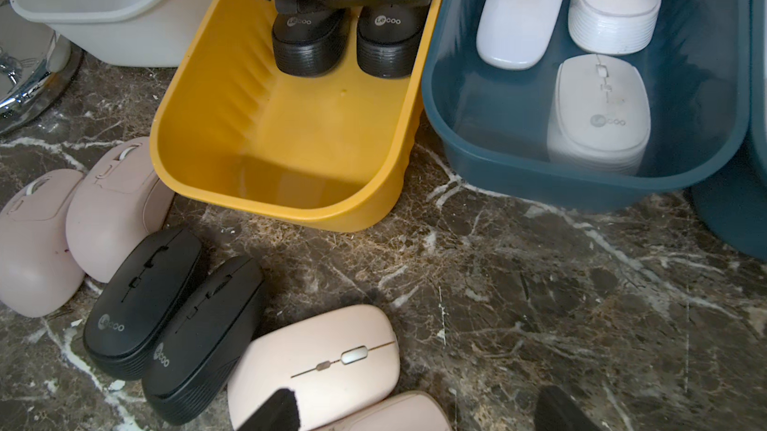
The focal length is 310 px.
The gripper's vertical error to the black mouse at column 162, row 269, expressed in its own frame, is 3 cm down.
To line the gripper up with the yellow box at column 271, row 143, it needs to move 12 cm left.
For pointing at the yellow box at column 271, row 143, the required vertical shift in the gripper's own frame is up.
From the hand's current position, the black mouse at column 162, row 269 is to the left.
